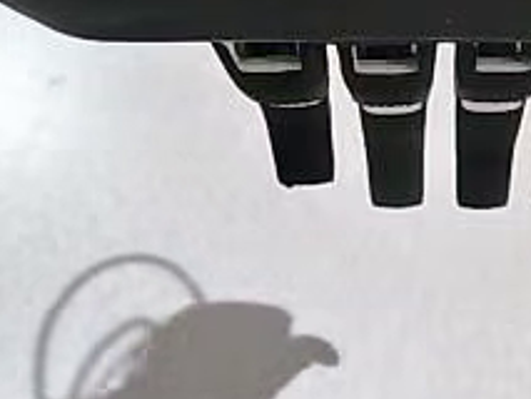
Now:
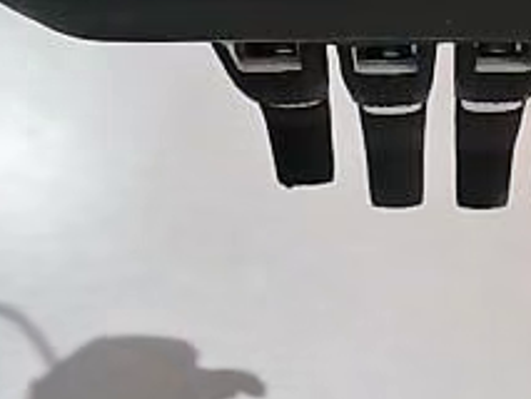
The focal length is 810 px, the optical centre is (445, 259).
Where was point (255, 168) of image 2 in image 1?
hidden
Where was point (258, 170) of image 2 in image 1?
hidden
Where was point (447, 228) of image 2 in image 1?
hidden
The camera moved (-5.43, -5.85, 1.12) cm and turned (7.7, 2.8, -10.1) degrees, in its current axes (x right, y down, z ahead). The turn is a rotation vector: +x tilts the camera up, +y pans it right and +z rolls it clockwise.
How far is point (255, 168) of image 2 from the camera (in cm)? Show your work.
Match in image 1: hidden, so can't triangulate
Depth ≈ 58.9 cm
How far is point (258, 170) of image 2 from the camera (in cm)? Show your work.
Match in image 1: hidden, so can't triangulate
Depth ≈ 58.9 cm
